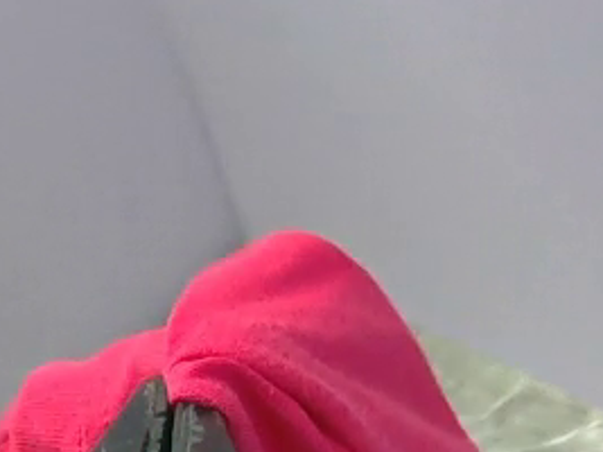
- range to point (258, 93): 86.2 cm.
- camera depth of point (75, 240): 90.2 cm.
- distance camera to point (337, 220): 90.5 cm.
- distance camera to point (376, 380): 16.0 cm.
